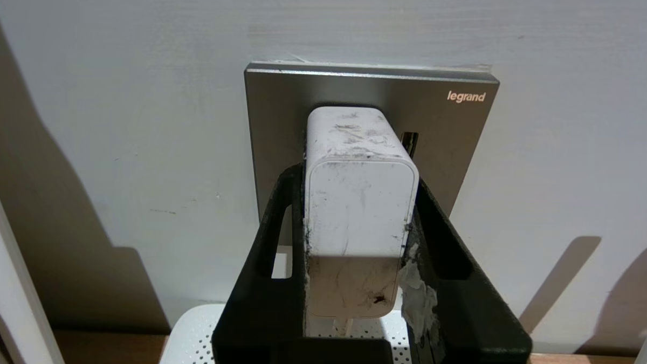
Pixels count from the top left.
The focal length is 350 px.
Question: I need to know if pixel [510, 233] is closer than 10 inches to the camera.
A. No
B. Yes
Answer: B.

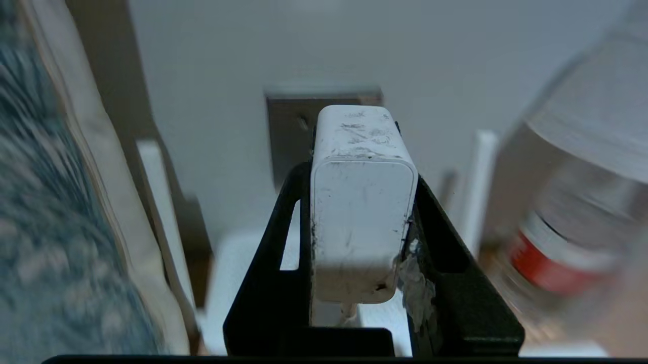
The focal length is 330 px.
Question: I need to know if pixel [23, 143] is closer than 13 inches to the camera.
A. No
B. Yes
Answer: B.

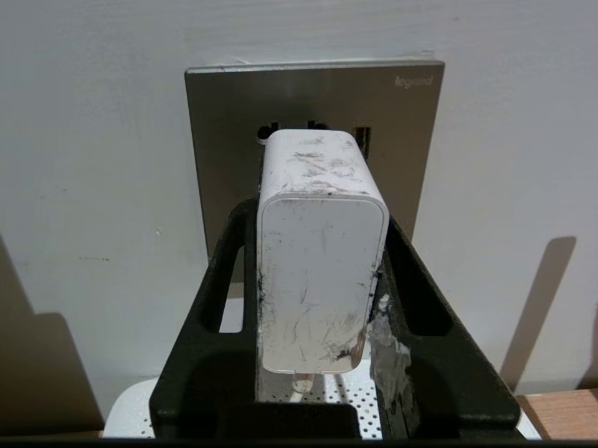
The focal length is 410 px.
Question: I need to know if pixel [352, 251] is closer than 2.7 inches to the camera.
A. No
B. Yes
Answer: A.

